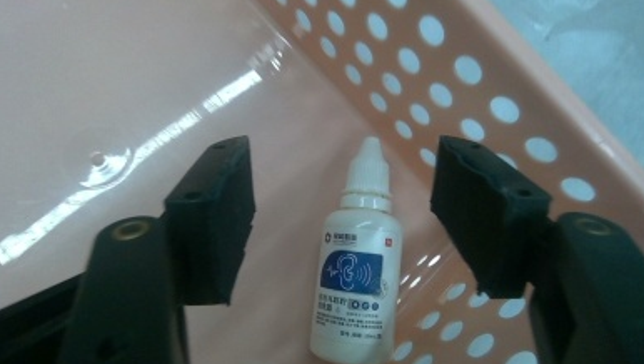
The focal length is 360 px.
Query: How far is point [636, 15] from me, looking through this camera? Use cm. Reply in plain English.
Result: Point [636, 15] sits 20.2 cm from the camera.
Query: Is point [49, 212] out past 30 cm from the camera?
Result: No.
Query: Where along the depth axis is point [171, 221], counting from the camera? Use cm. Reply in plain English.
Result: The distance from the camera to point [171, 221] is 7.3 cm.
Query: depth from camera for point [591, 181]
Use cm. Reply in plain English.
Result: The distance from the camera to point [591, 181] is 9.4 cm.
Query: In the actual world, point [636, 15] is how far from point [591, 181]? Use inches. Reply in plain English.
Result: The 3D distance between point [636, 15] and point [591, 181] comes to 7.0 in.
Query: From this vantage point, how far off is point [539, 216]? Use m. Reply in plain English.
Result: In camera coordinates, point [539, 216] has a depth of 0.075 m.
